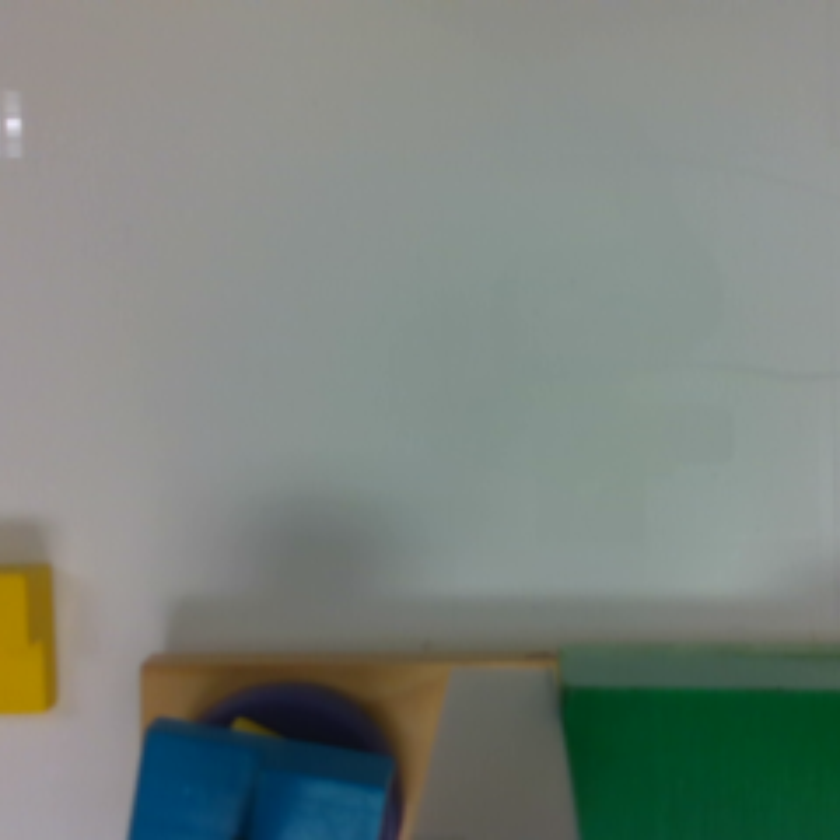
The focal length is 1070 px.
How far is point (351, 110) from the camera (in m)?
0.362
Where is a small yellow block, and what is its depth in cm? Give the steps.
Pixel: (12, 596)
Edges: (13, 568), (13, 712)
Size in pixels = 712 − 568 = 144 px
True size ≈ 5.0 cm
Depth = focal length × true size ÷ size in pixels = 1070 × 5.0 ÷ 144 = 37.2 cm
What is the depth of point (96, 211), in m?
0.363
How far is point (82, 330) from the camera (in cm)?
36.5
